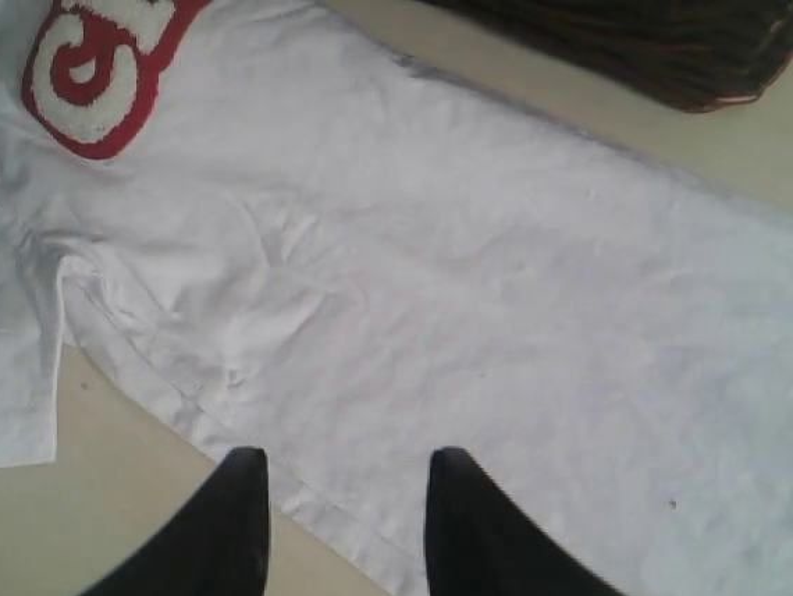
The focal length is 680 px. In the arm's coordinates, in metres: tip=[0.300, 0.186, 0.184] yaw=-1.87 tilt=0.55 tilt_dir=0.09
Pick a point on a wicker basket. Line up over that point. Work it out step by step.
Wicker basket: at (699, 55)
Spot straight below the gripper: (440, 442)
Error right in the picture ~ 0.113 m
Error up in the picture ~ 0.171 m
Picture right, in the arm's axes = (cos(yaw), sin(yaw)) = (cos(-1.87), sin(-1.87)) = (-0.295, -0.956)
Picture up, in the arm's axes = (-sin(yaw), cos(yaw)) = (0.956, -0.295)
Move = error right * picture right + error up * picture up = 0.113 * (-0.295, -0.956) + 0.171 * (0.956, -0.295) = (0.130, -0.158) m
New position = tip + move = (0.300, 0.186) + (0.130, -0.158) = (0.430, 0.028) m
Distance to move = sqrt(0.130**2 + (-0.158)**2) = 0.205 m
Lined up to begin with (within 0.02 m)? 0.205 >= 0.02, so no
